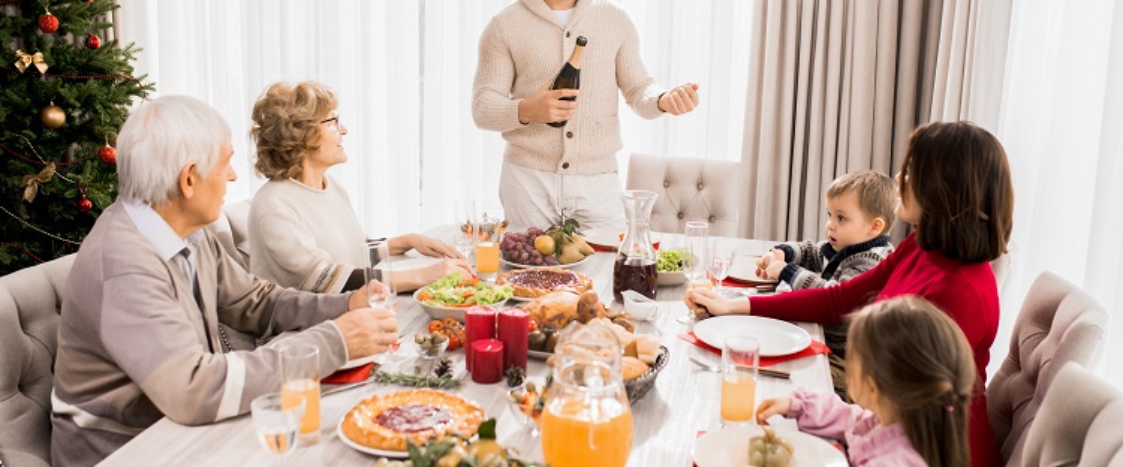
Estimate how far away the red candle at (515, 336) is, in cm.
160.4
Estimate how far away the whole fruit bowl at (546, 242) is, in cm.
238.3
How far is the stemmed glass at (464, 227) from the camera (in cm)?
232.6
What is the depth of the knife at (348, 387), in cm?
152.6
